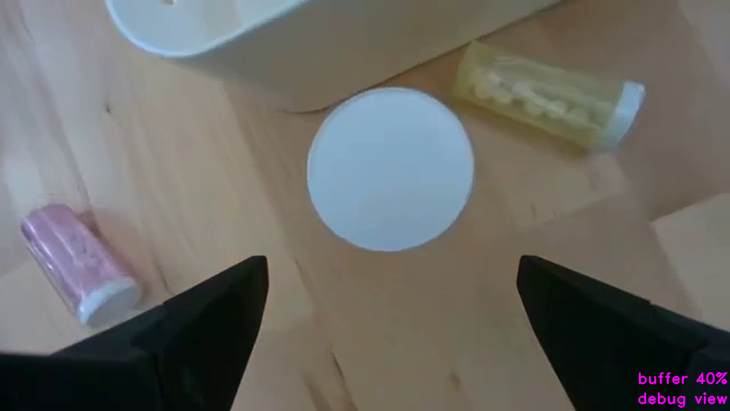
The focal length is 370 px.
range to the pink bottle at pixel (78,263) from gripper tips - 16.0cm
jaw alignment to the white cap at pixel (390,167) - left by 0.3cm, up by 3.1cm
